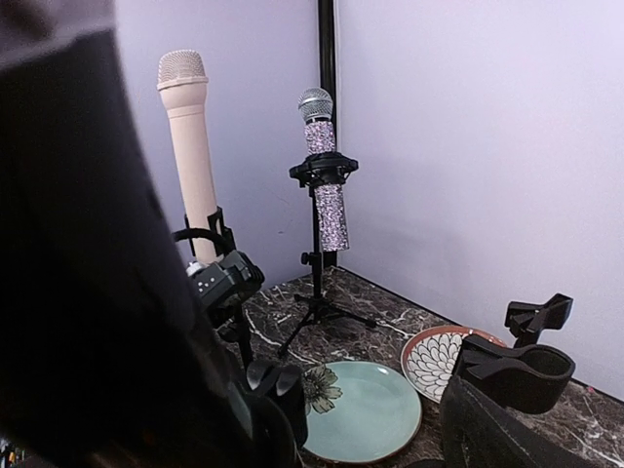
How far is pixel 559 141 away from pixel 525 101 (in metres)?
0.088

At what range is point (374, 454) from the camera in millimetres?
345

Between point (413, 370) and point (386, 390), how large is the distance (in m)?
0.063

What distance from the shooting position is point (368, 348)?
22.61 inches

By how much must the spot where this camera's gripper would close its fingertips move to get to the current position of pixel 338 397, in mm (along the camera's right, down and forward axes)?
(53, 191, 364)

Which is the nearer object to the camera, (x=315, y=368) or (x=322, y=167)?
(x=322, y=167)

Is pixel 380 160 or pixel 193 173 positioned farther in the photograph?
pixel 380 160

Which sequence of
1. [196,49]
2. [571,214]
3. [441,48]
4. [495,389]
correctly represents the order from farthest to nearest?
[196,49], [441,48], [571,214], [495,389]

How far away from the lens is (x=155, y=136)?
23.75 inches

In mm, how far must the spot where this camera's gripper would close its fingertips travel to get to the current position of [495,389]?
180

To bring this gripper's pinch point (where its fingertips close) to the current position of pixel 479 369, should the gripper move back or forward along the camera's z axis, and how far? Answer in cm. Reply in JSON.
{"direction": "forward", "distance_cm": 10.4}

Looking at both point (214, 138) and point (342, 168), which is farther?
point (214, 138)

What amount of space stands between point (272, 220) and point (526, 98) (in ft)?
2.036

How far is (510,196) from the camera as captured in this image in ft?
1.664

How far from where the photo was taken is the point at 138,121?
575 millimetres

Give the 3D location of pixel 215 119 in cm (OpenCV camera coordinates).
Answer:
(-18.6, -24.6, 67.0)

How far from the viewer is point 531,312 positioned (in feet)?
0.894

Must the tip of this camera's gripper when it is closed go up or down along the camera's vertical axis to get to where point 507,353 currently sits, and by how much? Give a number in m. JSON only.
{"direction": "down", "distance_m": 0.037}

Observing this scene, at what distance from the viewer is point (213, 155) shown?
69.0cm

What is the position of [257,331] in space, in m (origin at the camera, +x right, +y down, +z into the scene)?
(-0.088, 0.191, 0.634)

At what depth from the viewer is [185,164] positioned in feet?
0.982

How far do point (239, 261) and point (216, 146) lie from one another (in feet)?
1.805

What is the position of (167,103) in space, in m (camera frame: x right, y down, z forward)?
(-0.125, -0.120, 0.274)

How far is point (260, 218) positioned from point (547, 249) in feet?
2.039

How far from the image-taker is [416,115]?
2.063 feet

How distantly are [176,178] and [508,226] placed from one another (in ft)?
2.135

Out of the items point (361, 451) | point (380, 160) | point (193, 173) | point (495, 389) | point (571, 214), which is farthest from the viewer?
point (380, 160)
